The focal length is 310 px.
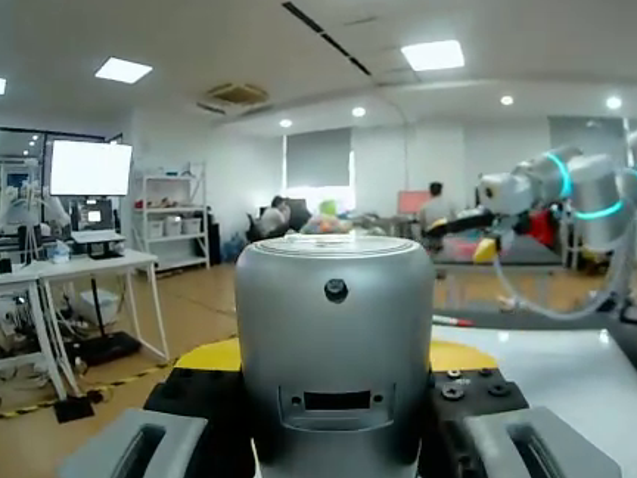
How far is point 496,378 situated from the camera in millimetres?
69

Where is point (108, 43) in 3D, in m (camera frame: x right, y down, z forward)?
(-2.132, -1.818, 2.095)

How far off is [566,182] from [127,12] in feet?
9.836

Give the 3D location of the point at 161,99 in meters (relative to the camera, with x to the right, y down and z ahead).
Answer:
(-2.377, -1.985, 3.879)

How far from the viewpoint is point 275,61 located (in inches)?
119.91

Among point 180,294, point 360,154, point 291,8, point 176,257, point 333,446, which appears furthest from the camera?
point 360,154

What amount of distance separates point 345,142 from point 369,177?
76.0 centimetres

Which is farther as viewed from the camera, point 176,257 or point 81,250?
point 176,257

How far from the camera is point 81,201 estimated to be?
5.481 ft

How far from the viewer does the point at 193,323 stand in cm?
262.8

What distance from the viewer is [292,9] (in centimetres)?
197.1

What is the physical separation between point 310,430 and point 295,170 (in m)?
5.840

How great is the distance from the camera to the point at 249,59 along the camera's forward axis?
9.697 ft

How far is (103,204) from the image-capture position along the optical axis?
5.953 ft

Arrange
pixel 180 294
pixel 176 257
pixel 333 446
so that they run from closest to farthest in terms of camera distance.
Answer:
pixel 333 446
pixel 180 294
pixel 176 257

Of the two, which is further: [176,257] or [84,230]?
[176,257]

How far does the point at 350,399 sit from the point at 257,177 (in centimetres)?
614.3

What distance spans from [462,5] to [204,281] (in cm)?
435.3

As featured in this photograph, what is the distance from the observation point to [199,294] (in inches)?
138.64

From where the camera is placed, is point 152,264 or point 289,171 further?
point 289,171

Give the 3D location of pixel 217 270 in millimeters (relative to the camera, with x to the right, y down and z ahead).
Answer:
(-1589, 519, 4739)

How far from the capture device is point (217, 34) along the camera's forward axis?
92.85 inches

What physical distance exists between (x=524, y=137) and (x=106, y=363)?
19.141ft
